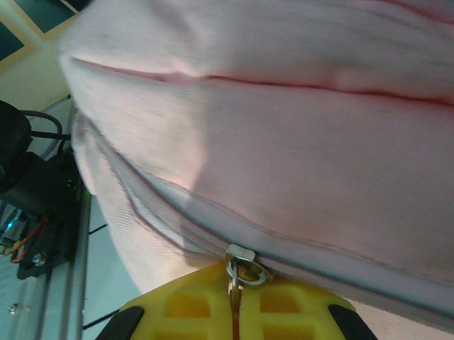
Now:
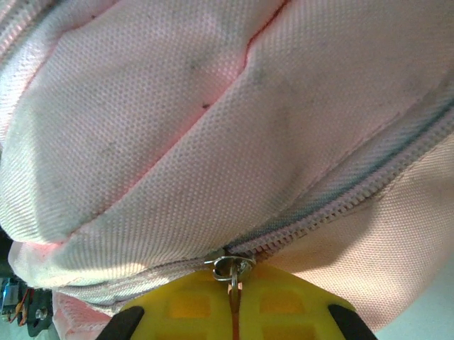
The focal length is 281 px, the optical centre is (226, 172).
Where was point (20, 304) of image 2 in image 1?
[21, 242]
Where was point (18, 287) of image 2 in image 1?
[24, 225]
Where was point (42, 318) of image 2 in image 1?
[38, 264]
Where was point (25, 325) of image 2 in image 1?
[17, 264]
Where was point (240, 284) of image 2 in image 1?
on the gripper
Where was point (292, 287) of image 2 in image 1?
on the gripper
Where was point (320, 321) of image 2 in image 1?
on the gripper
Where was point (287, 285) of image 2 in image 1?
on the gripper
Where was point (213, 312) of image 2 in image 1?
on the gripper
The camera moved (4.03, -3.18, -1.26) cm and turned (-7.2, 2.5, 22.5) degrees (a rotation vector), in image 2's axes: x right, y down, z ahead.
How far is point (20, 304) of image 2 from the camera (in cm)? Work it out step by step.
In image 1: (21, 242)
Lens distortion: small
Without the rotation = (21, 242) rotated by (7.2, -2.5, -22.5) degrees = (46, 282)
Parallax in x = 46 − 20 = 26 px
Pixels from centre = 46 − 226 = -180 px
Depth = (focal length × move right − pixels from centre × move ahead) ÷ parallax = (281 × 4.03 − (-180) × (-1.26)) ÷ 26 = (1132.43 − 226.8) ÷ 26 = 905.63 ÷ 26 = 34.8 cm
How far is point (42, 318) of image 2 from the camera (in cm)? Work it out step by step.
In image 1: (38, 264)
Lens distortion: small
Without the rotation = (38, 264) rotated by (7.2, -2.5, -22.5) degrees = (72, 294)
Parallax in x = 72 − 42 = 30 px
Pixels from centre = 72 − 226 = -154 px
Depth = (focal length × move right − pixels from centre × move ahead) ÷ parallax = (281 × 4.03 − (-154) × (-1.26)) ÷ 30 = (1132.43 − 194.04) ÷ 30 = 938.39 ÷ 30 = 31.3 cm
